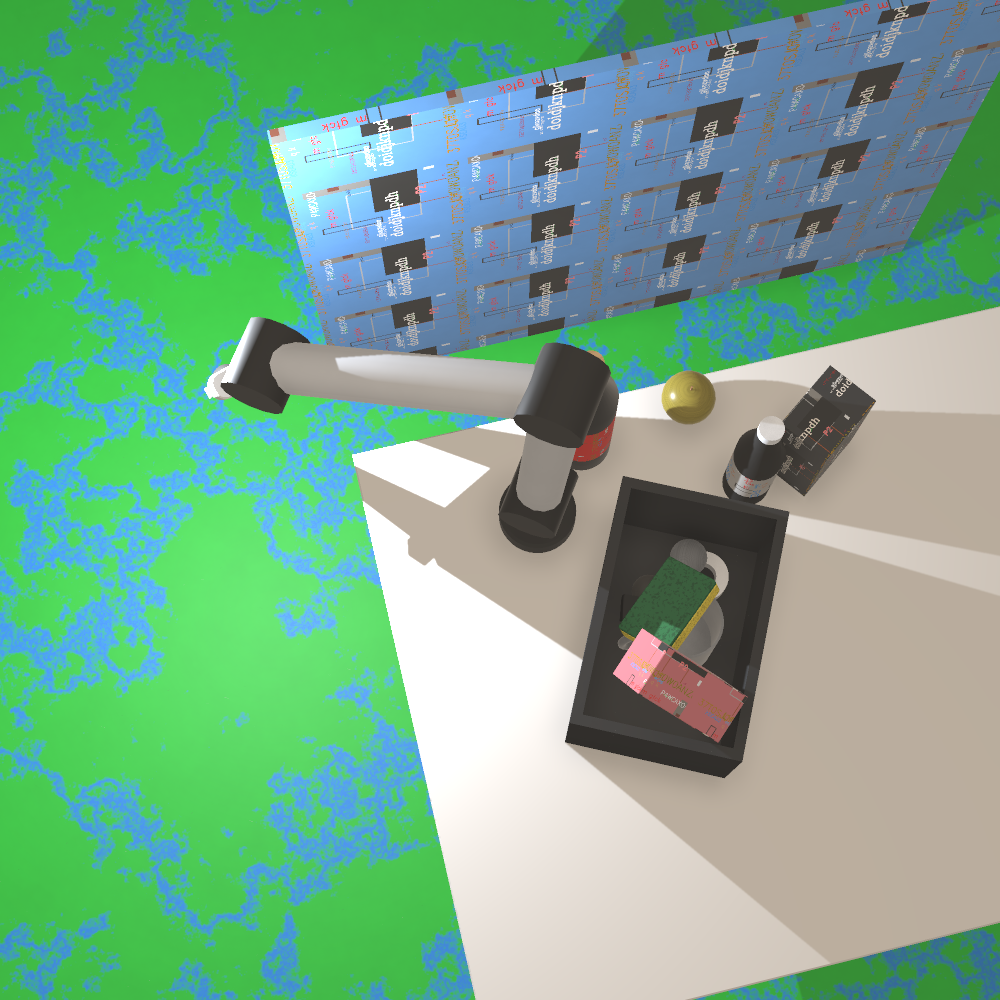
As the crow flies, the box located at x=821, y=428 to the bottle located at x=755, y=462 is 0.09 m.
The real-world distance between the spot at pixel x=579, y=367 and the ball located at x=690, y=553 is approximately 0.50 m.
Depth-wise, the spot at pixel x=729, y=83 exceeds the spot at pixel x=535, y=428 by 0.54 m.
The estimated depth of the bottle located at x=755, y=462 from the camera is 2.09 m.
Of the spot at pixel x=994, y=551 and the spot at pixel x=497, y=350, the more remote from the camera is the spot at pixel x=497, y=350.
